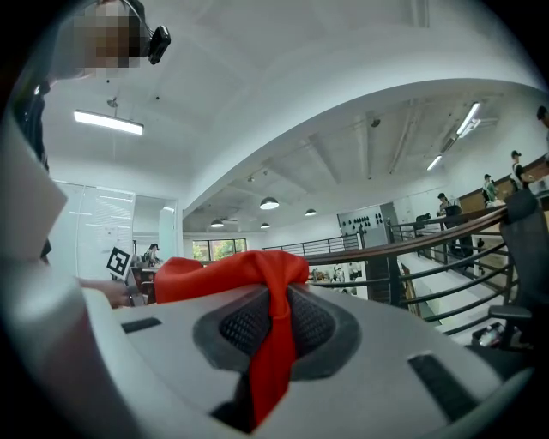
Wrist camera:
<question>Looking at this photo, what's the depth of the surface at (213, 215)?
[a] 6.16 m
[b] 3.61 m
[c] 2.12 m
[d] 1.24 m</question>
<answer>a</answer>
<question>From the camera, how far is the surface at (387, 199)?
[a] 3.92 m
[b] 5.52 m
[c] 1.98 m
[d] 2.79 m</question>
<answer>b</answer>
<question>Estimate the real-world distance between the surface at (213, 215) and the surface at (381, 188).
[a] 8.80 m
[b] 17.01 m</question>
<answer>a</answer>
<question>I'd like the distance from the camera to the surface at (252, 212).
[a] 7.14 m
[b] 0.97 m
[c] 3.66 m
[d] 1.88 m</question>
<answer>a</answer>
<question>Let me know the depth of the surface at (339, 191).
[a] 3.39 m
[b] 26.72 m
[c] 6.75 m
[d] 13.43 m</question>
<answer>c</answer>
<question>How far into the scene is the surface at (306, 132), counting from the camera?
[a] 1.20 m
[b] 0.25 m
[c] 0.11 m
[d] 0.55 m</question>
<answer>a</answer>
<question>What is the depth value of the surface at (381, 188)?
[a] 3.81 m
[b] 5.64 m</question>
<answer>b</answer>
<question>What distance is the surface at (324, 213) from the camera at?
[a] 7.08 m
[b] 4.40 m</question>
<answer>a</answer>
